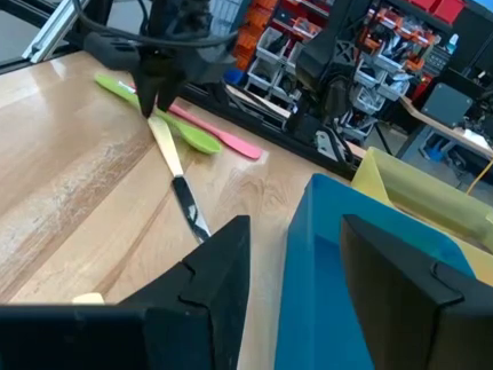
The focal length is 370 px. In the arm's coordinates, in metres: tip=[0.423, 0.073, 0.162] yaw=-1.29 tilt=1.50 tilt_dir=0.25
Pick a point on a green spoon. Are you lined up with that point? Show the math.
Green spoon: at (190, 131)
Going straight down, the gripper lands: below the picture
Offset right in the picture ~ -0.049 m
Offset up in the picture ~ 0.349 m
Picture right, in the arm's axes = (cos(yaw), sin(yaw)) = (cos(-1.29), sin(-1.29)) = (0.277, -0.961)
Picture up, in the arm's axes = (-sin(yaw), cos(yaw)) = (0.961, 0.277)
Move = offset right * picture right + offset up * picture up = -0.049 * (0.277, -0.961) + 0.349 * (0.961, 0.277) = (0.322, 0.144) m
Goal = tip + move = (0.423, 0.073) + (0.322, 0.144) = (0.745, 0.217) m
Length of the move = sqrt(0.322**2 + 0.144**2) = 0.353 m
Lined up (within 0.02 m)? 0.353 >= 0.02, so no
